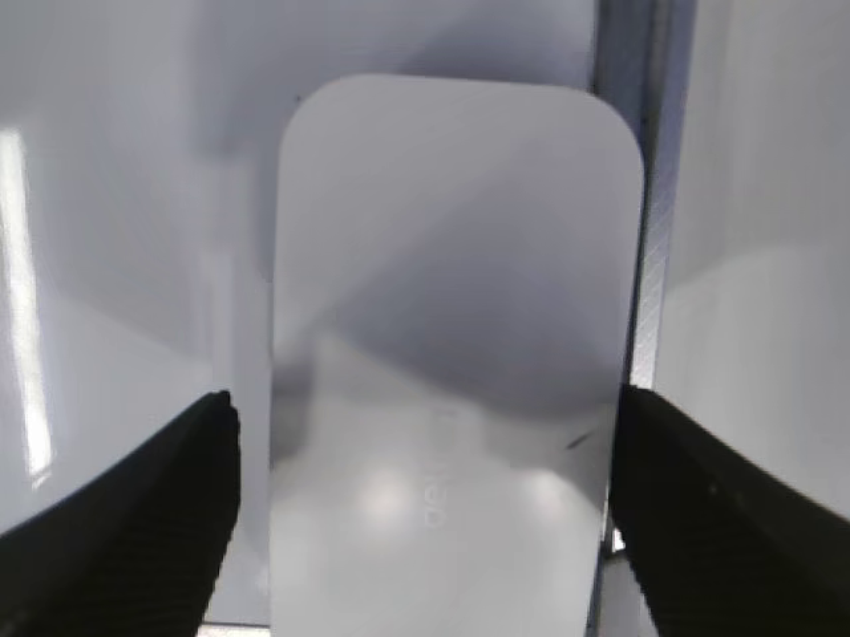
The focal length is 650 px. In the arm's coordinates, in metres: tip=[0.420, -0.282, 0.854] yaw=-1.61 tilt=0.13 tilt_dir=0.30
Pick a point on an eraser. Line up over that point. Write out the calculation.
Eraser: at (452, 345)
Going straight down, the gripper lands at: (421, 430)
Offset right in the picture ≈ 0.005 m
Offset up in the picture ≈ 0.017 m
Picture right, in the arm's axes = (cos(yaw), sin(yaw)) = (cos(-1.61), sin(-1.61)) = (-0.039, -0.999)
Picture up, in the arm's axes = (-sin(yaw), cos(yaw)) = (0.999, -0.039)
Move = offset right × picture right + offset up × picture up = 0.005 × (-0.039, -0.999) + 0.017 × (0.999, -0.039) = (0.017, -0.006) m
Goal = tip + move = (0.420, -0.282) + (0.017, -0.006) = (0.437, -0.288) m
Length of the move = √(0.017² + (-0.006)²) = 0.018 m
Already lined up (within 0.02 m)? 0.018 < 0.02, so yes
